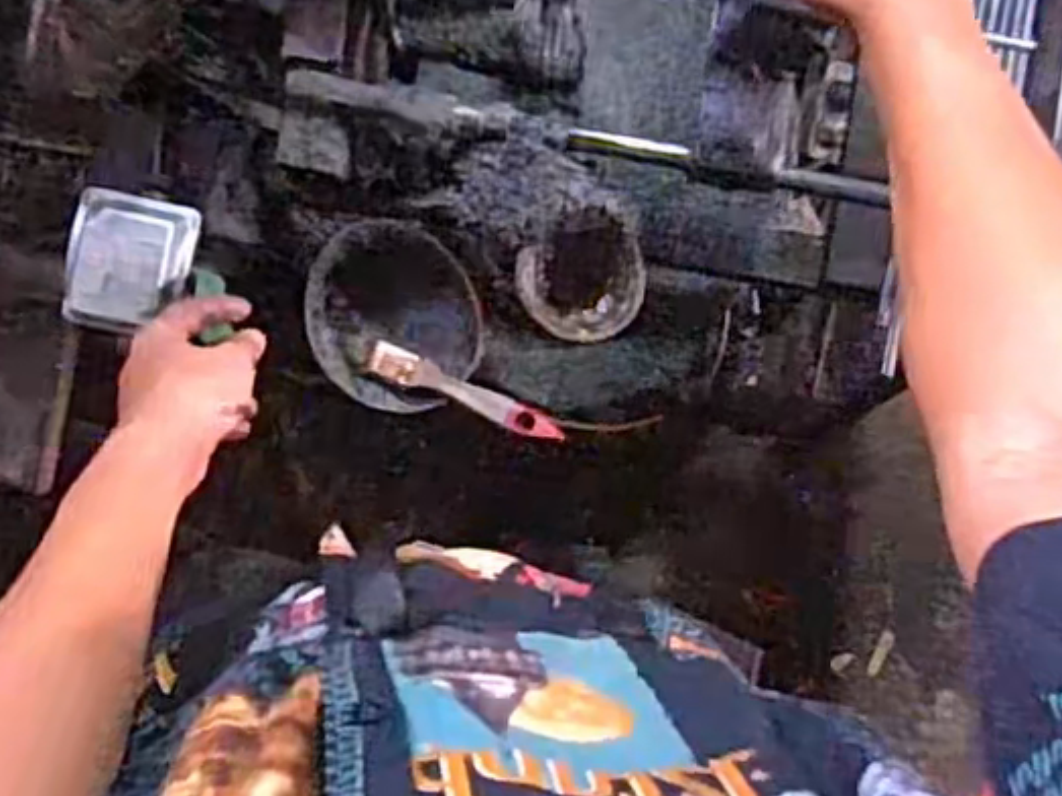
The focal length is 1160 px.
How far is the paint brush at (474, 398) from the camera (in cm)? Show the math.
Edge pixels: (365, 355), (565, 438)
Actual span parallel to the image plane ≈ 14.6 cm
Span in the image = sqrt((565 - 365)^2 + (438 - 355)^2) = 217 px
Distance = focal length * actual span / span in the image = 1160 * 14.6 / 217 = 78.0 cm
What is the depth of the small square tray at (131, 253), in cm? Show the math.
Edge pixels: (142, 196), (114, 334)
Actual span parallel to the image plane ≈ 9.0 cm
Span in the image = sqrt((142 - 114)^2 + (334 - 196)^2) = 141 px
Distance = focal length * actual span / span in the image = 1160 * 9.0 / 141 = 74.0 cm
